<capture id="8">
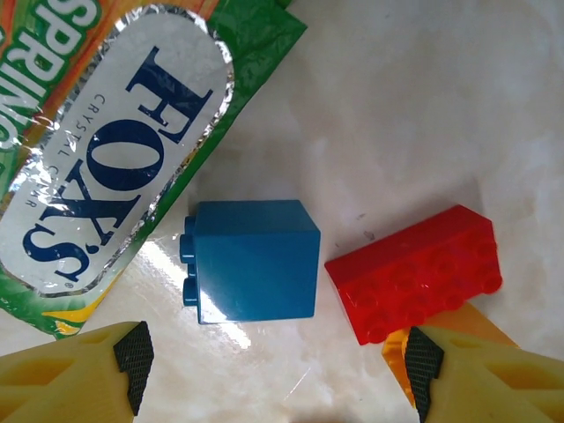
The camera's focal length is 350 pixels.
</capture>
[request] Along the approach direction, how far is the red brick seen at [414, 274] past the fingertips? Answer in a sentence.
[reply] The remaining forward travel before the fingers are even with the red brick seen at [414, 274] is 3.9 centimetres.
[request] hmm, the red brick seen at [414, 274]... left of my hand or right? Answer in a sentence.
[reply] The red brick seen at [414, 274] is positioned to the gripper's right.
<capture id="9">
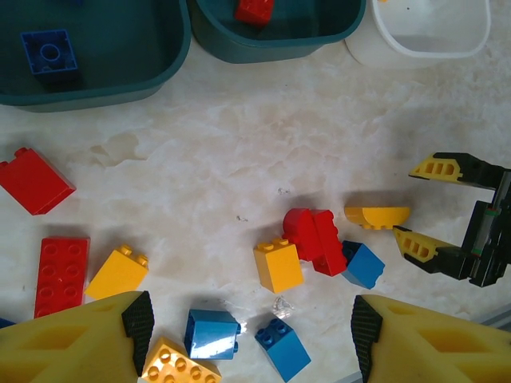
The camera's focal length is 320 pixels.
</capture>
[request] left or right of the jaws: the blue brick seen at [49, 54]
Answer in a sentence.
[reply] The blue brick seen at [49, 54] lies to the gripper's left.
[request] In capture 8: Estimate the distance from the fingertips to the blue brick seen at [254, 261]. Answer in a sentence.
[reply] The Euclidean distance from the gripper fingertips to the blue brick seen at [254, 261] is 2.4 centimetres.
